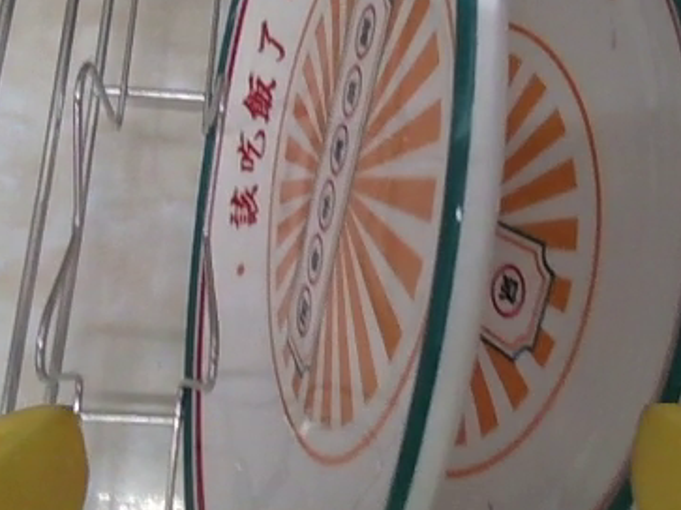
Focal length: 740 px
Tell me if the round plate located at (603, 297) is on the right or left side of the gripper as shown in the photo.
Right
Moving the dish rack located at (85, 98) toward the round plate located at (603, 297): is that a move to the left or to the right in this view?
Right
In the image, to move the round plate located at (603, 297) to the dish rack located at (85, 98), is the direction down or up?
Up
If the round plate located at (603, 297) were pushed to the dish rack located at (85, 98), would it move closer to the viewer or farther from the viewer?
Farther
